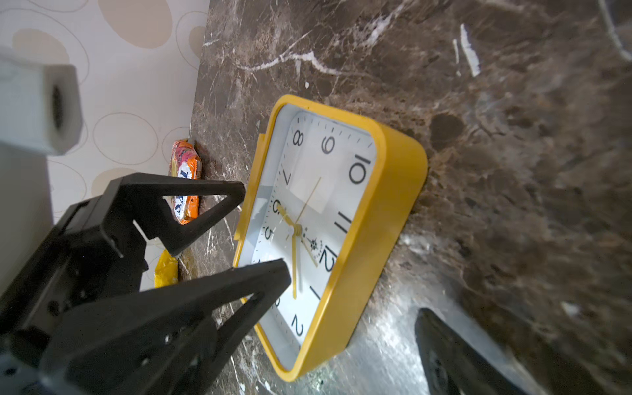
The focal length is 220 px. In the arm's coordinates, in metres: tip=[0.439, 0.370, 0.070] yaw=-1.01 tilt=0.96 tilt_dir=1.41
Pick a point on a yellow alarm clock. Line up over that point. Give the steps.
Yellow alarm clock: pixel (339, 173)
Going straight down, the gripper lands at: (381, 295)
Gap right in the picture ≈ -0.007 m
Gap up in the picture ≈ 0.064 m
Picture right, in the arm's axes = (cos(yaw), sin(yaw)) = (cos(-1.01), sin(-1.01)) = (0.532, -0.847)
Picture up, in the arm's axes = (-sin(yaw), cos(yaw)) = (0.847, 0.532)
Move = gap right · picture right + gap up · picture up = -0.007 · (0.532, -0.847) + 0.064 · (0.847, 0.532) = (0.050, 0.040) m
Goal = tip + move = (0.439, 0.370) + (0.050, 0.040) = (0.489, 0.410) m
Length of the move = √(0.050² + 0.040²) = 0.064 m
Already lined up (within 0.02 m)? 0.064 ≥ 0.02, so no
